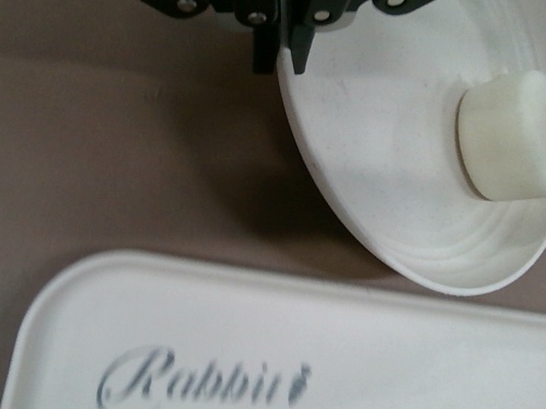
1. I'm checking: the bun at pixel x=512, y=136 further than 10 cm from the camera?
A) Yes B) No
A)
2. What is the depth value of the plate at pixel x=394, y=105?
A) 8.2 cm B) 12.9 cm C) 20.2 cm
C)
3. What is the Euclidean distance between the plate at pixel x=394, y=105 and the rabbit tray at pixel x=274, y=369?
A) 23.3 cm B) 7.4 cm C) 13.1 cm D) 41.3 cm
C)
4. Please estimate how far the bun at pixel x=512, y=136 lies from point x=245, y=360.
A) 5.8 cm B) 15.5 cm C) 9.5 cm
B)
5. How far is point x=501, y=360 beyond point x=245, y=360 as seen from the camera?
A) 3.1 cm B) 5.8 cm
B)
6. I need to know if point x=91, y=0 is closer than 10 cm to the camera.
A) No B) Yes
A)
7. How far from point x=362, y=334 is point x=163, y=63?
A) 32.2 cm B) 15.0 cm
B)
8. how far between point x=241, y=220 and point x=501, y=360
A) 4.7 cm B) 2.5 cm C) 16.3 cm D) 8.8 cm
C)
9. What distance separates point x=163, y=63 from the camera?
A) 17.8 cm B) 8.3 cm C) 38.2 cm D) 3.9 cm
A)
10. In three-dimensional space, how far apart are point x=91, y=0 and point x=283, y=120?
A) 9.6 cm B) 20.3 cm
A)
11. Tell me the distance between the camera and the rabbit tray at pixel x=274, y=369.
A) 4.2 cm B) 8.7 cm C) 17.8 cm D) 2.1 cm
C)
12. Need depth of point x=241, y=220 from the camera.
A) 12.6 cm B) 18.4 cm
B)
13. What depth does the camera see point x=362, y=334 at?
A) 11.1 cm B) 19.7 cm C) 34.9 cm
B)
